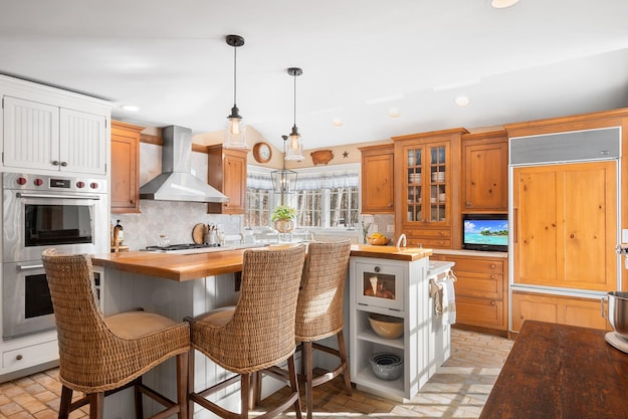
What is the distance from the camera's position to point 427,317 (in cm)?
272

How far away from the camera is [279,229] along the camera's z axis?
3.08 metres

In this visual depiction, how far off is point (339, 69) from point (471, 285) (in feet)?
8.96

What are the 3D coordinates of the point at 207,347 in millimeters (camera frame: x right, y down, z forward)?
(-517, 668, 1791)

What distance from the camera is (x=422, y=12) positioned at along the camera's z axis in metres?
2.10

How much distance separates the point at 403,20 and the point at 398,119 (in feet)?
9.64

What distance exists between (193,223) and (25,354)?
7.86ft

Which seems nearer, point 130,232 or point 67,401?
point 67,401

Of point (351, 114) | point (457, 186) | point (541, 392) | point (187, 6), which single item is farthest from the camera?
point (351, 114)

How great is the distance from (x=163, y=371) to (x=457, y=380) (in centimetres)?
215

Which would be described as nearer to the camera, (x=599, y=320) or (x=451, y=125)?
(x=599, y=320)

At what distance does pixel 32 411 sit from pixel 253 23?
291 cm

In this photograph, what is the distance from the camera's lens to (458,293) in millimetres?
4168

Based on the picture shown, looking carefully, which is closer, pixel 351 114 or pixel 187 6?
pixel 187 6

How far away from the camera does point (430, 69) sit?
118 inches

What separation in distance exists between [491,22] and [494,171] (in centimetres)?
230

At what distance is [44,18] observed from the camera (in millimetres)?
2151

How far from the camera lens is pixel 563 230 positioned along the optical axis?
142 inches

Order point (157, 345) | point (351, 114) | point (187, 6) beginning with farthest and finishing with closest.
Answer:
point (351, 114), point (187, 6), point (157, 345)

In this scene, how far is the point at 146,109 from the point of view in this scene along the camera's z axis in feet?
13.1

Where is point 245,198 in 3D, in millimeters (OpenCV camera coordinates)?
(-1032, -167, 5585)

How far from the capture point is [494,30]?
2.32 meters

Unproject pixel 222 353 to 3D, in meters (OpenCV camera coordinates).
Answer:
(-0.43, 0.67, 1.73)
